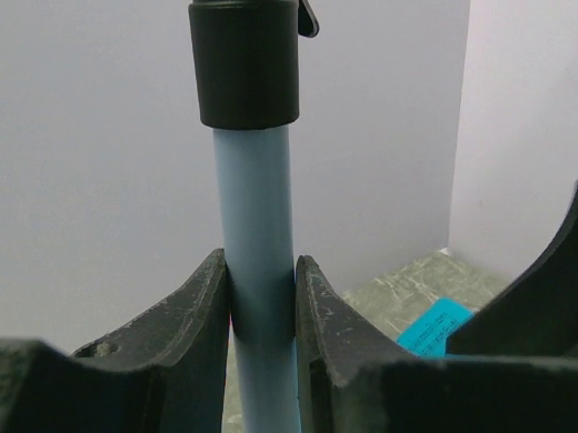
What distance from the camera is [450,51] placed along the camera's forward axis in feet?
2.60

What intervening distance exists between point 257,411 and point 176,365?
0.08 m

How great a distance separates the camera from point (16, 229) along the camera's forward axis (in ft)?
1.64

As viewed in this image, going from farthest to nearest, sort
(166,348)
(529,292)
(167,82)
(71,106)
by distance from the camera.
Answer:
(167,82)
(71,106)
(529,292)
(166,348)

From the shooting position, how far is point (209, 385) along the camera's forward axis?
101 mm

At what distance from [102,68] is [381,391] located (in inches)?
20.98

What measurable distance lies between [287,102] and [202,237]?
53.6 cm

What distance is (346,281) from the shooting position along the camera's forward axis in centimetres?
80.9

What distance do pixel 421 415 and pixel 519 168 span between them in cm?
84.7

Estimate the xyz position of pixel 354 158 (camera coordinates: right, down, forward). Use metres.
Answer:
(0.100, -0.090, 0.737)

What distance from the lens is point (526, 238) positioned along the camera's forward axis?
813mm

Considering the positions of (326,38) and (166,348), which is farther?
(326,38)

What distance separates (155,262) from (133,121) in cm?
17.8

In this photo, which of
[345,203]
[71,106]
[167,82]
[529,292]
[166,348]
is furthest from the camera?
[345,203]

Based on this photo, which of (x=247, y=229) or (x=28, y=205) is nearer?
(x=247, y=229)

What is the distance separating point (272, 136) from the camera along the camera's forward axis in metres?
0.11

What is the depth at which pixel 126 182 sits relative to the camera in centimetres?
55.3

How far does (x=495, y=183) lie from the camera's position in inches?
32.78

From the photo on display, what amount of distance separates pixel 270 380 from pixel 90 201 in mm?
458

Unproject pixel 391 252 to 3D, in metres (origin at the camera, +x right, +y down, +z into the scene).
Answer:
(0.183, 0.064, 0.857)

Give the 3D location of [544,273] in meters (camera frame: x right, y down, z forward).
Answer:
(0.133, 0.030, 0.249)

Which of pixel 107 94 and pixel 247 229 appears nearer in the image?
pixel 247 229

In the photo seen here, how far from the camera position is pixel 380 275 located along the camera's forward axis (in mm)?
849
